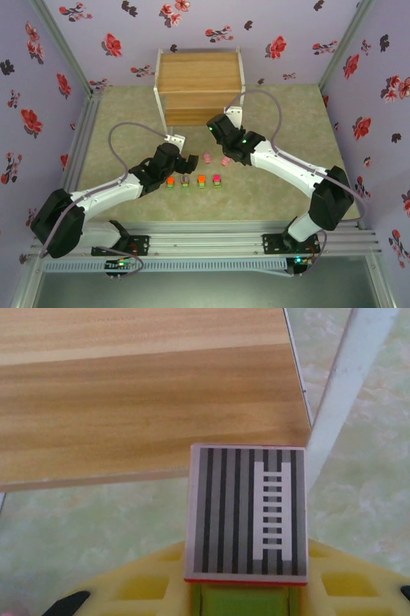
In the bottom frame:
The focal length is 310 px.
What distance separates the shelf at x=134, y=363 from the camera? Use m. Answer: That's 0.184m.
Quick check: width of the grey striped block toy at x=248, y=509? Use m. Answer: I'd say 0.025m.
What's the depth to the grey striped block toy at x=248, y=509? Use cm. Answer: I'd estimate 6.6cm.
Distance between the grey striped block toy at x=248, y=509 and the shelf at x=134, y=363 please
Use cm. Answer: roughly 14.7cm
